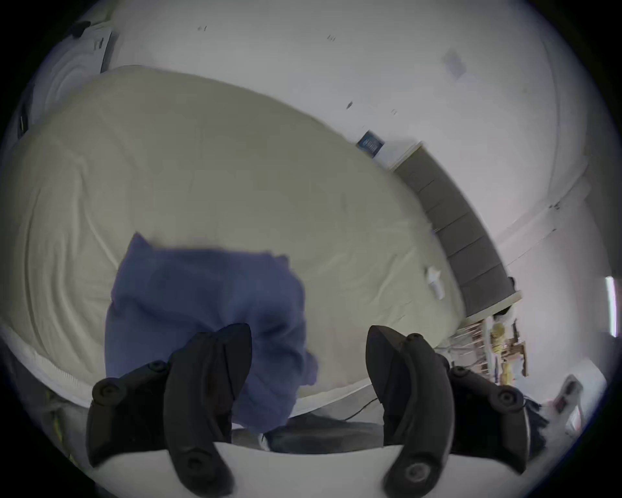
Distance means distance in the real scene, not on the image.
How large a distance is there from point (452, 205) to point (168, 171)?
1213 mm

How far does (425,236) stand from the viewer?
2.696 feet

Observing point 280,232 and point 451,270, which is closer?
point 280,232

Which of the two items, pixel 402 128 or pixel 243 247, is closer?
pixel 243 247

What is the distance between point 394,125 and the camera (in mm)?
1029

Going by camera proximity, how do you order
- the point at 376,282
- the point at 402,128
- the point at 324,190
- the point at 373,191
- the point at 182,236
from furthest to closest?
1. the point at 402,128
2. the point at 373,191
3. the point at 324,190
4. the point at 376,282
5. the point at 182,236

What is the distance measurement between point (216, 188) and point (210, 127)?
0.704ft

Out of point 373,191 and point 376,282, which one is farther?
point 373,191

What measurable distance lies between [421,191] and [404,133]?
1.626ft

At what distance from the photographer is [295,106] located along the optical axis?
0.876m

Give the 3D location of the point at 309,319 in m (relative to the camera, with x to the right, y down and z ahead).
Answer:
(-0.003, 0.107, 0.268)

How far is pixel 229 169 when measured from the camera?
312 millimetres

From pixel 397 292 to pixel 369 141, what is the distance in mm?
1151

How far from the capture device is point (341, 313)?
1.020 feet

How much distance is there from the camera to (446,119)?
36.78 inches

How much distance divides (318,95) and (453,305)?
52.42 inches

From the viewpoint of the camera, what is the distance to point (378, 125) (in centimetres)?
103.6

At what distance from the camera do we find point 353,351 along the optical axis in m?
0.286

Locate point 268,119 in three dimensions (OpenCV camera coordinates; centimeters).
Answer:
(-14.9, -45.3, 52.6)

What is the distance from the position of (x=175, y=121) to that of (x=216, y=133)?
0.113 m

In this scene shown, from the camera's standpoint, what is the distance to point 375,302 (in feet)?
1.245

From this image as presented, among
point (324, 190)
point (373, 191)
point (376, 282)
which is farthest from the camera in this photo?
point (373, 191)

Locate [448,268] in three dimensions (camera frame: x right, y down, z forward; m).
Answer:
(0.733, 0.101, 0.802)
